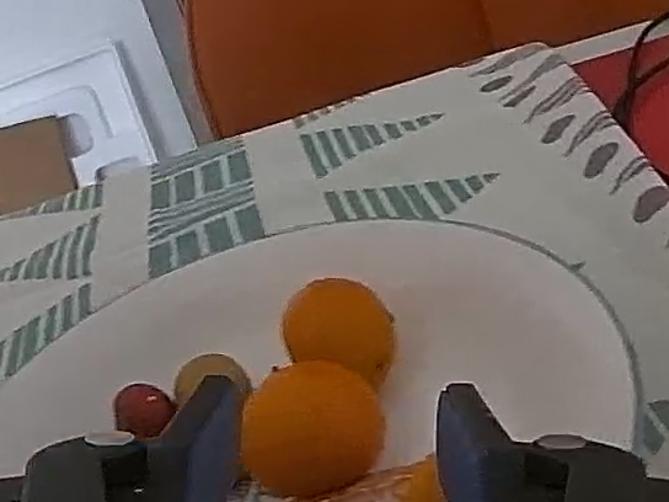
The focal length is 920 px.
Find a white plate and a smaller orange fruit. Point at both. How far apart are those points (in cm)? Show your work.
White plate: at (494, 314), depth ≈ 26.7 cm
Smaller orange fruit: at (338, 320), depth ≈ 27.1 cm
Gap in the image plane ≈ 4.6 cm
Depth gap = 27.1 − 26.7 = 0.4 cm
Straight-line distance = √(gap in the image plane² + depth gap²) = √(4.6² + 0.4²) = 4.6 cm
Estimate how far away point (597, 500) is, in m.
0.083
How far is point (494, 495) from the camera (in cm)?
9.4
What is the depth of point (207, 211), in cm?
44.4
